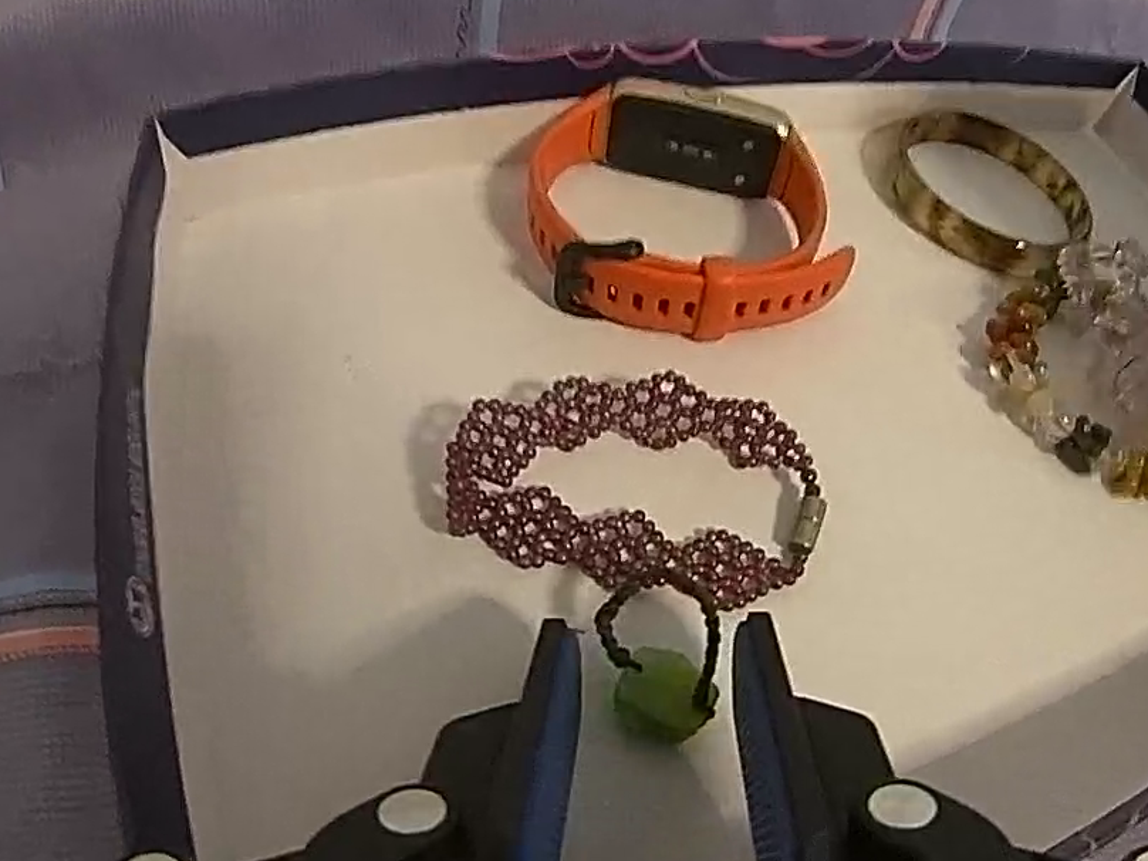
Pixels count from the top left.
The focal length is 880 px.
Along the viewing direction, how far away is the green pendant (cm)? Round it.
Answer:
13 centimetres
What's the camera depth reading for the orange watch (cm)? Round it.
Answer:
20 centimetres
